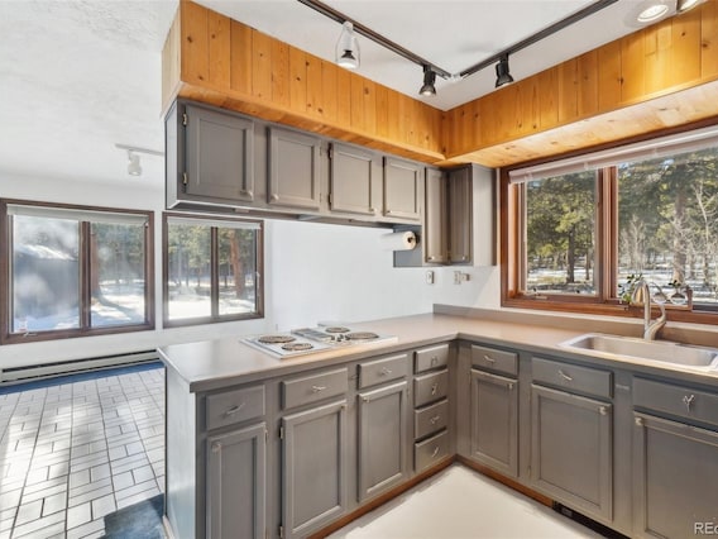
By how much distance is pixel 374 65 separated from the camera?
2217 mm

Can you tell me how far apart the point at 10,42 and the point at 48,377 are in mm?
4168

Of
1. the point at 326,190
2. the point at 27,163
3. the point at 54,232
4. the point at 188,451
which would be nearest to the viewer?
the point at 188,451

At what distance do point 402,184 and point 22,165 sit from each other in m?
4.19

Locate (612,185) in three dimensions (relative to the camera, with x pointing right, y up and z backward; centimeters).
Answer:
(173, 57, -246)

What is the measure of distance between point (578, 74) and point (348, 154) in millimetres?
1398

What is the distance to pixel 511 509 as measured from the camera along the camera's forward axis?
2087mm

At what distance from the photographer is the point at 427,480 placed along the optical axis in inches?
93.5

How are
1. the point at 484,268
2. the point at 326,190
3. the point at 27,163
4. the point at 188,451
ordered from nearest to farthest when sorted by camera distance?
1. the point at 188,451
2. the point at 326,190
3. the point at 484,268
4. the point at 27,163

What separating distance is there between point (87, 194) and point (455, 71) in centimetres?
487

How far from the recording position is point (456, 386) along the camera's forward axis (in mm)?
2466

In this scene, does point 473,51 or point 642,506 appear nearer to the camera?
point 642,506

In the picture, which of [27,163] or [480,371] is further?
[27,163]

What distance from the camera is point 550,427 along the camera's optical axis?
79.6 inches

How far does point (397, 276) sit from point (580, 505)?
2274 mm

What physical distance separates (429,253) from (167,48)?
2.07m

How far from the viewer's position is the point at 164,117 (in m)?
2.00

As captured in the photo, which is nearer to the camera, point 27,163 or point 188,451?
point 188,451

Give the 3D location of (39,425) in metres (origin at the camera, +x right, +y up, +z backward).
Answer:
(-2.76, -1.35, -3.32)

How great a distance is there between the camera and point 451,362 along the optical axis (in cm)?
247

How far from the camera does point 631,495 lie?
1.72 m

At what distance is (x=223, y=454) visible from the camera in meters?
1.54

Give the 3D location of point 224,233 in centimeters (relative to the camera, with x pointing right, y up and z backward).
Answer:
(-211, 57, -595)
